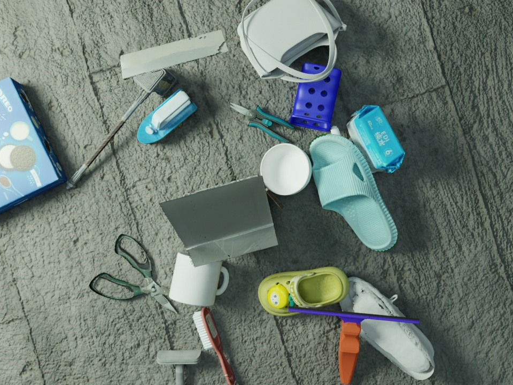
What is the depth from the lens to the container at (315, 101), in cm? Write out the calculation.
Opposite edges: (323, 65), (309, 128)
Physical size parallel to the image plane ≈ 13.1 cm
Size in the image = √((323 - 309)² + (128 - 65)²) = 65 px
Focal length ≈ 490 px
Depth = focal length · physical size / size in the image = 490 · 13.1 / 65 = 98.8 cm
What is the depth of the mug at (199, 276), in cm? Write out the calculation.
Opposite edges: (172, 277), (229, 277)
Physical size parallel to the image plane ≈ 11.6 cm
Size in the image = 229 - 172 = 57 px
Depth = focal length · physical size / size in the image = 490 · 11.6 / 57 = 99.7 cm
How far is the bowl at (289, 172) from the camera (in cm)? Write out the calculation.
Opposite edges: (285, 143), (285, 195)
Physical size parallel to the image plane ≈ 10.8 cm
Size in the image = 195 - 143 = 52 px
Depth = focal length · physical size / size in the image = 490 · 10.8 / 52 = 101.8 cm
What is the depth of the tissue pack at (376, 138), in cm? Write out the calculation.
Opposite edges: (357, 110), (393, 172)
Physical size parallel to the image plane ≈ 14.5 cm
Size in the image = √((393 - 357)² + (172 - 110)²) = 72 px
Depth = focal length · physical size / size in the image = 490 · 14.5 / 72 = 98.7 cm
